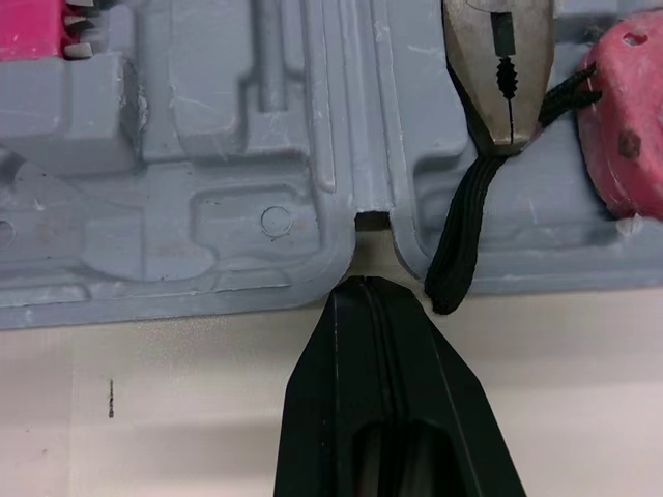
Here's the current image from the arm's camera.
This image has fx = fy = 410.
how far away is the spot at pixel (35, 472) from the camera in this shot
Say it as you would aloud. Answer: Ten centimetres
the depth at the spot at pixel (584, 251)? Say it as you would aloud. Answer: Nine centimetres
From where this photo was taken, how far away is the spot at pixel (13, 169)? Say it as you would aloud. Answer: Ten centimetres
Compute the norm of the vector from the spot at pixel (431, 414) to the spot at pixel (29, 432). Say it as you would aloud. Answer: Ten centimetres
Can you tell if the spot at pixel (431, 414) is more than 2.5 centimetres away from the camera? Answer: Yes
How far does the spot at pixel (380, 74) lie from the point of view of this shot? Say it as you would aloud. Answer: Ten centimetres
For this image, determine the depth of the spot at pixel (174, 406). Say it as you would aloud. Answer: Ten centimetres
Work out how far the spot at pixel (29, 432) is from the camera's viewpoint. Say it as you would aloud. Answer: Ten centimetres
